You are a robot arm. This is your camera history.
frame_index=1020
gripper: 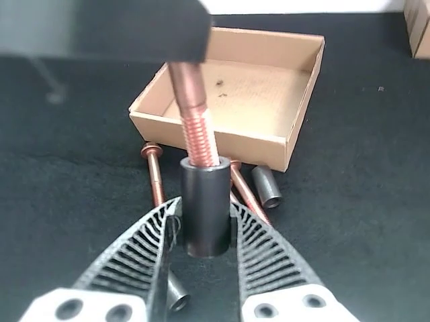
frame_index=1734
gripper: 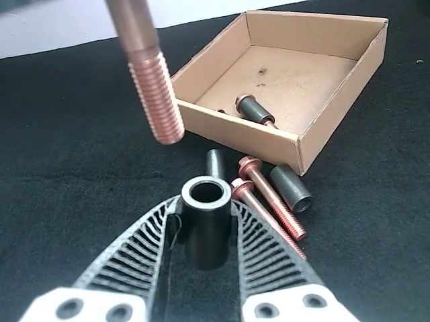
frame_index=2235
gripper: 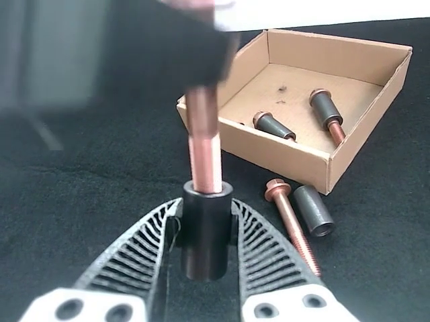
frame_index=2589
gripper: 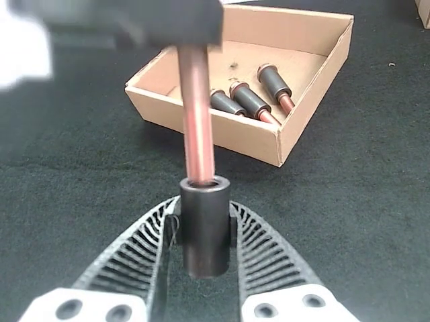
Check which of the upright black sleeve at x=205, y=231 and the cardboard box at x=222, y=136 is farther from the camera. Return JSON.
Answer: {"result": "cardboard box"}
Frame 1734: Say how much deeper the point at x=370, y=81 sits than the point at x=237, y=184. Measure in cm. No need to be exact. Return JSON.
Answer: {"result_cm": 5}
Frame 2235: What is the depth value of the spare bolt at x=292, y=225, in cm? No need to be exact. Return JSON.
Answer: {"result_cm": 21}
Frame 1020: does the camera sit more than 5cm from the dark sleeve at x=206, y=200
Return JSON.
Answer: {"result": true}
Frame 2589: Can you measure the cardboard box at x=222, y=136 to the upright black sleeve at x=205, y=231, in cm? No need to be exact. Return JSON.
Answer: {"result_cm": 14}
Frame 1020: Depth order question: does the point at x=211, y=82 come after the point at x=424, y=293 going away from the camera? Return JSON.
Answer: {"result": true}
